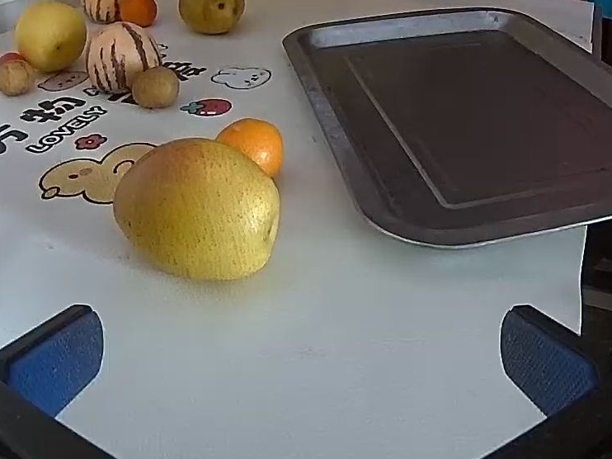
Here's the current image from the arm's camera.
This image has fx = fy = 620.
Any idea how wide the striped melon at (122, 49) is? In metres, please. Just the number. 0.049
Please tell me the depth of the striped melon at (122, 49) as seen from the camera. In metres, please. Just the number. 0.385
